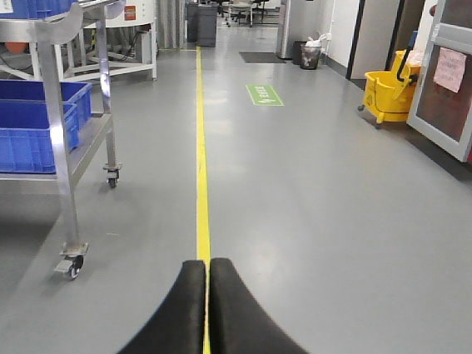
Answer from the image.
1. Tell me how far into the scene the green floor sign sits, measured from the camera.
400.7 cm
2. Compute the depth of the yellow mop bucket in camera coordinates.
304.8 cm
